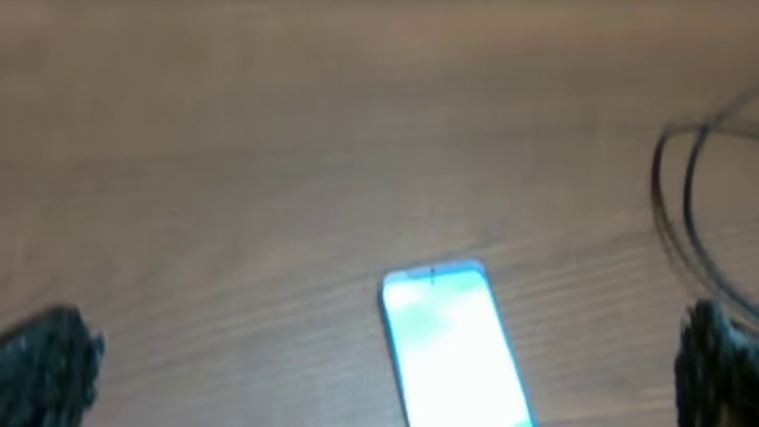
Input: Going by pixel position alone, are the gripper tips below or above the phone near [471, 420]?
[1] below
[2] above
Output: [2] above
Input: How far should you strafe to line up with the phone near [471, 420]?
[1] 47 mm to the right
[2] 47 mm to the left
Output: [1] 47 mm to the right
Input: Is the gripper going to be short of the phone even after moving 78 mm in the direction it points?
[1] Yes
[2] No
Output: [1] Yes
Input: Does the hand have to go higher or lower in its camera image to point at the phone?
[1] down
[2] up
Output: [1] down
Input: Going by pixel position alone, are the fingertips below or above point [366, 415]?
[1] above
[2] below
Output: [1] above
